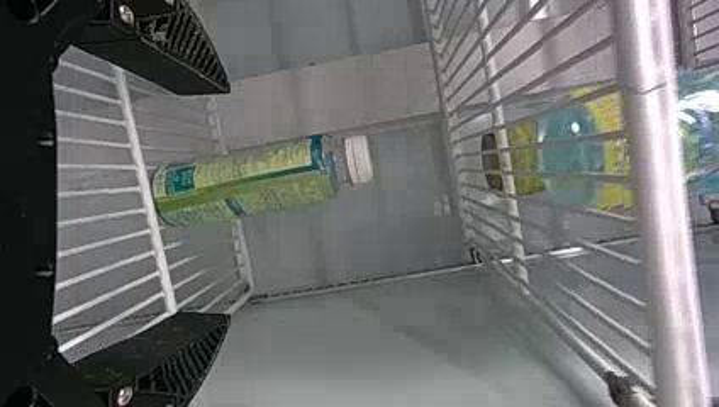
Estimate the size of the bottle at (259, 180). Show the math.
Actual size ≈ 17.9 cm
Endpoints: (154, 201), (370, 159)
Apparent size = √((370 - 154)² + (201 - 159)²) = 220 px
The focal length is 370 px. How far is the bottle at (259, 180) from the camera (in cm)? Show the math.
Distance = focal length · actual size / apparent size = 370 · 17.9 / 220 = 30.1 cm
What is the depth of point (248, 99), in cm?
45.5
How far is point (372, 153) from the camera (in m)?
0.47
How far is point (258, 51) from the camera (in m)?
0.46
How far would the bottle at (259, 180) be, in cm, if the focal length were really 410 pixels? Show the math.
Distance = focal length · actual size / apparent size = 410 · 17.9 / 220 = 33.4 cm
